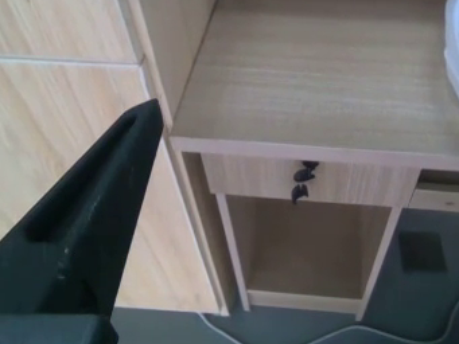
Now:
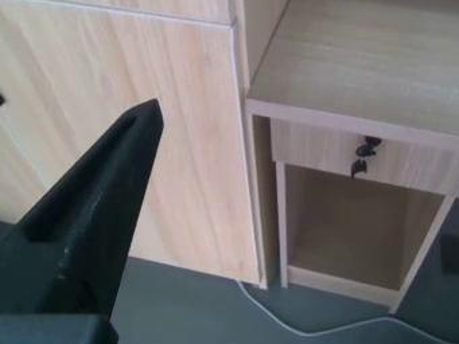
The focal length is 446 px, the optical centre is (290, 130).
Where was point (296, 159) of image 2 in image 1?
[235, 190]
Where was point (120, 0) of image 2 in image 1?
[9, 48]
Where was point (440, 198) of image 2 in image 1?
[388, 209]
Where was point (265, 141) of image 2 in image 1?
[200, 176]
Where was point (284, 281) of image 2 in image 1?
[246, 305]
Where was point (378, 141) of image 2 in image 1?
[316, 164]
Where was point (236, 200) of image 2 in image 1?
[179, 237]
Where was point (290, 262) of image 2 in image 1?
[248, 287]
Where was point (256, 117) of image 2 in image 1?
[186, 154]
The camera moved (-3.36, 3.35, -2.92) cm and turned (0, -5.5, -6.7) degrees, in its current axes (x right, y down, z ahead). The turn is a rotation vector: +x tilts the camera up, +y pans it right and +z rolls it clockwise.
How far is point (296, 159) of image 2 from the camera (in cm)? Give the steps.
Same point in image 1: (235, 190)
Lens distortion: small
Without the rotation = (235, 190) rotated by (0, 5.5, 6.7) degrees = (271, 185)
Parallax in y = 185 - 159 = 26 px
Pixels from centre = 185 - 130 = 55 px
Depth = (focal length × move down - pixels from centre × move ahead) / parallax = (446 × 3.35 - 55 × (-2.92)) / 26 = (1494.1 - (-160.6)) / 26 = 1654.7 / 26 = 63.6 cm
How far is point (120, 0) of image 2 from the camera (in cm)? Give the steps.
Same point in image 1: (9, 48)
Lens distortion: small
Without the rotation = (9, 48) rotated by (0, 5.5, 6.7) degrees = (76, 24)
Parallax in x = 76 - 120 = -44 px
Pixels from centre = 76 - 290 = -214 px
Depth = (focal length × move right - pixels from centre × move ahead) / parallax = (446 × (-3.36) - (-214) × (-2.92)) / (-44) = (-1498.56 - 624.88) / (-44) = -2123.44 / (-44) = 48.3 cm
